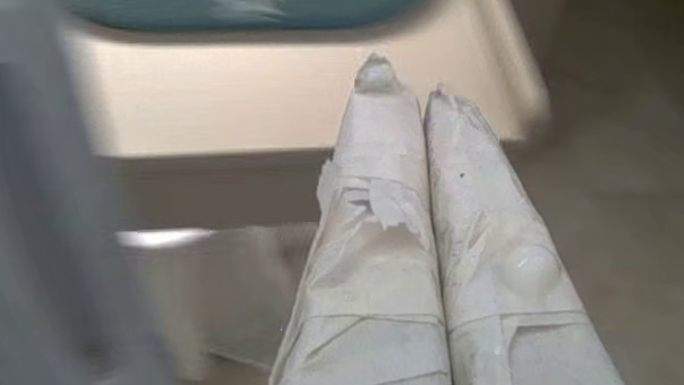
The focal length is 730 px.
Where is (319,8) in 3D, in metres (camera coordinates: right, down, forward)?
(-0.018, -0.149, 0.589)

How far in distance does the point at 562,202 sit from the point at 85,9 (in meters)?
1.291

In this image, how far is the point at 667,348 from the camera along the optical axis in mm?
1459

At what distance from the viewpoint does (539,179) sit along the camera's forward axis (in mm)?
1675

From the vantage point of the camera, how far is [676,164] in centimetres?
173.4

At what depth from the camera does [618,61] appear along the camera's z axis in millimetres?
1923

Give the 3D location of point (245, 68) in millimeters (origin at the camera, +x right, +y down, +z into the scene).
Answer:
(-75, -96, 567)

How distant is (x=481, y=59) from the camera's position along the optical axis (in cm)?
58.5

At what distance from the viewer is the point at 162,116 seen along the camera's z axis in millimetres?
534

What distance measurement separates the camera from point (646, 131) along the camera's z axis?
5.874ft

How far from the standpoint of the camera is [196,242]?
778 millimetres

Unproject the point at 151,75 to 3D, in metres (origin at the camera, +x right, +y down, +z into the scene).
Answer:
(-0.144, -0.089, 0.557)

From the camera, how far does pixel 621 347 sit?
1.450 m
